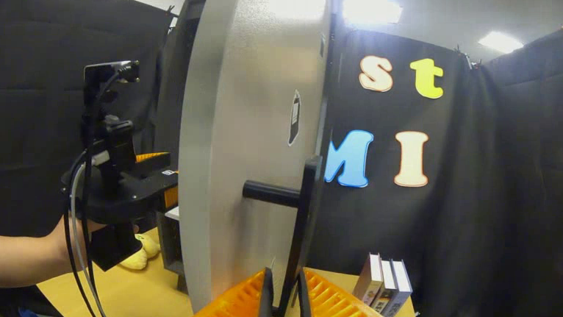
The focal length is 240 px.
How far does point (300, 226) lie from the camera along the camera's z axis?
0.12m

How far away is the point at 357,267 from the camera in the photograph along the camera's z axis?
101.7 centimetres

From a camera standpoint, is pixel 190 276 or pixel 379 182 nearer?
pixel 190 276

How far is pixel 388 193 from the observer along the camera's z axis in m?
1.04

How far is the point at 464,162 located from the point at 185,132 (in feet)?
3.85

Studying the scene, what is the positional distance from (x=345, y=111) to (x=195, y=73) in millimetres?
1139

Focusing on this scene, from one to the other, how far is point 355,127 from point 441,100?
0.54 metres

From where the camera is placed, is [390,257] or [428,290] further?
[390,257]

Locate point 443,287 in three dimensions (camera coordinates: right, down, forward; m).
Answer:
(0.676, 0.601, 0.657)

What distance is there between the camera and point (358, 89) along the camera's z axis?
1.14 meters

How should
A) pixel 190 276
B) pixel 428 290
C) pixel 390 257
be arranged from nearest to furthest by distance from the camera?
pixel 190 276 → pixel 428 290 → pixel 390 257

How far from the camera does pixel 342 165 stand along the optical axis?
111.1 cm

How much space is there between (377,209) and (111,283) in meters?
1.12

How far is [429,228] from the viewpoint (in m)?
0.93

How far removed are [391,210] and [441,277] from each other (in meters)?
0.46

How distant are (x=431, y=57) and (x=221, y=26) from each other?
58.37 inches

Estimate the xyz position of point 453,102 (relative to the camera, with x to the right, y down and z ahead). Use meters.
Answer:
(0.933, -0.353, 0.997)

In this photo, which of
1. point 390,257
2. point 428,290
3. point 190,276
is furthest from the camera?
point 390,257

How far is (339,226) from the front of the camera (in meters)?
1.08

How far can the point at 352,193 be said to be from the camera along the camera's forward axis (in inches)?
42.71

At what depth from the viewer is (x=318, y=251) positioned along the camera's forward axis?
3.551ft

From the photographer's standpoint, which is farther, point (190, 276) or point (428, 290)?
point (428, 290)

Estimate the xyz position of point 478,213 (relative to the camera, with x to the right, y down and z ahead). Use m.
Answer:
(0.790, 0.243, 0.666)
